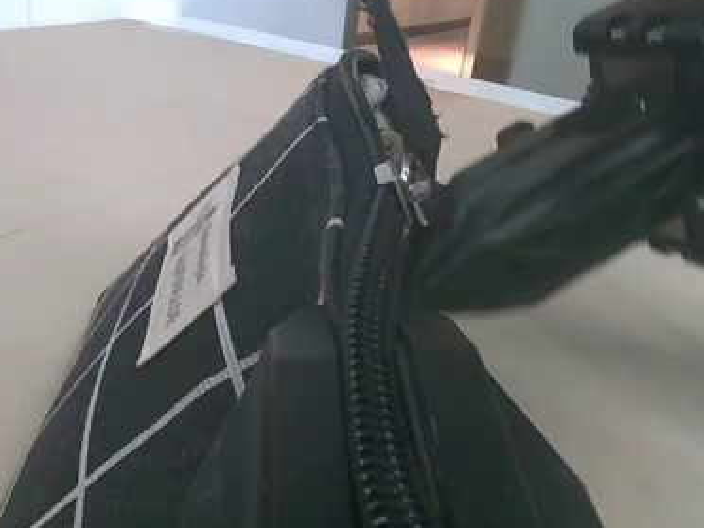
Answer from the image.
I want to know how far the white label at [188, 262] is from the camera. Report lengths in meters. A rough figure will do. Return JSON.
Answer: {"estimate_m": 0.17}
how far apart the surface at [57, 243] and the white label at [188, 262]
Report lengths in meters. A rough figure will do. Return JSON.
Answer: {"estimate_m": 0.17}
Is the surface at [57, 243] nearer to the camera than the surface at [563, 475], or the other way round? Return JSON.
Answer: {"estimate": "surface at [563, 475]"}
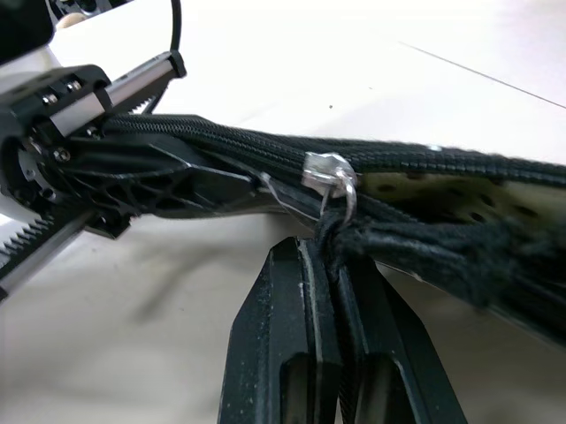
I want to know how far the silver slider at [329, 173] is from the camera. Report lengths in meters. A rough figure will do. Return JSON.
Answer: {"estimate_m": 0.07}
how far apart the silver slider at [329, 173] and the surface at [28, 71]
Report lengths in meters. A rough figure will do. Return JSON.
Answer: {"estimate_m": 0.12}
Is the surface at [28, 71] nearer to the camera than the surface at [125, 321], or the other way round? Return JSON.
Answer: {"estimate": "surface at [28, 71]"}
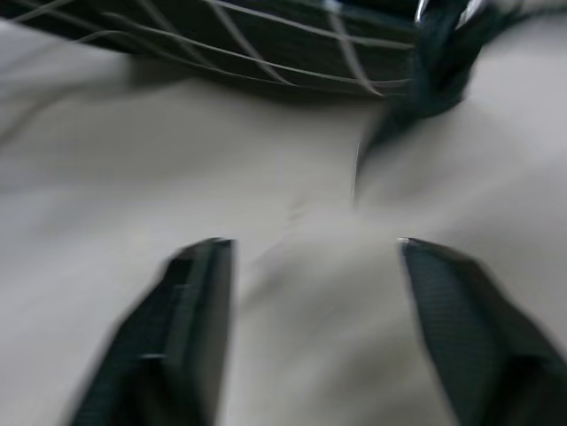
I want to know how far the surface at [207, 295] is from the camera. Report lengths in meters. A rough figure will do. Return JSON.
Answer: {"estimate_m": 0.07}
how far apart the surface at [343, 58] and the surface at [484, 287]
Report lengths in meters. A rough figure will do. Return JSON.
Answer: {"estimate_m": 0.10}
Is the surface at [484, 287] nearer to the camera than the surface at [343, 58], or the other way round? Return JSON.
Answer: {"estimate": "surface at [484, 287]"}
